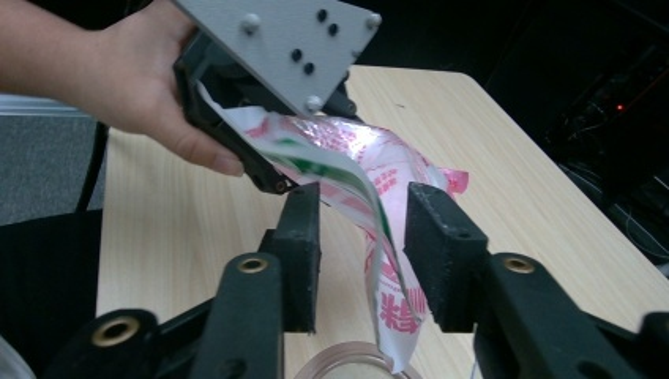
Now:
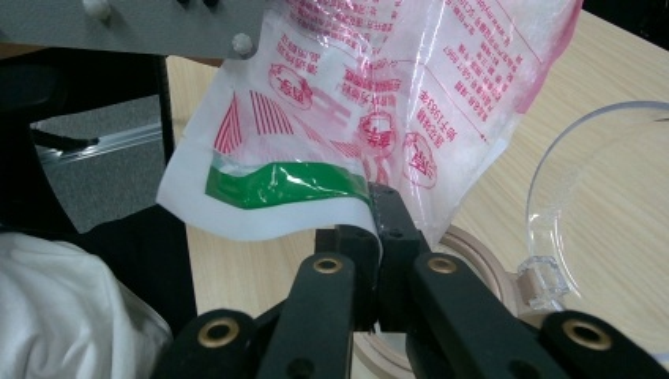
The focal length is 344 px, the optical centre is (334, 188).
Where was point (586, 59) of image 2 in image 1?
[514, 171]
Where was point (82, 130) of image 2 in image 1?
out of view
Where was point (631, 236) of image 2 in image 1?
hidden
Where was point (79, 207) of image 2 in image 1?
out of view
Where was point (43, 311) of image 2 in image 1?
out of view
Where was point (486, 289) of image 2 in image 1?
on the gripper
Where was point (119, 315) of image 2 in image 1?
out of view
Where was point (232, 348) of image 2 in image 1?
on the gripper
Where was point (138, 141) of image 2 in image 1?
[46, 112]
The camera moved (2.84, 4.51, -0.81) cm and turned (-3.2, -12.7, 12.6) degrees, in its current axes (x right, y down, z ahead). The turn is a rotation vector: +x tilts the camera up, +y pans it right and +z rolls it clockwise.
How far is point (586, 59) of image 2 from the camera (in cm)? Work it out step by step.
Match in image 1: (514, 171)
Lens distortion: small
Without the rotation = (514, 171) rotated by (3.2, 12.7, -12.6) degrees = (615, 93)
Parallax in y = 93 - 59 = 34 px
Pixels from centre = 93 - 188 = -95 px
Depth = (focal length * move down - pixels from centre * move ahead) / parallax = (344 * 4.51 - (-95) * (-0.81)) / 34 = (1551.44 - 76.95) / 34 = 1474.49 / 34 = 43.4 cm
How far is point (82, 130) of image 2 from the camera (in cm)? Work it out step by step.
Match in image 1: out of view, so can't triangulate
Estimated depth ~ 132.6 cm
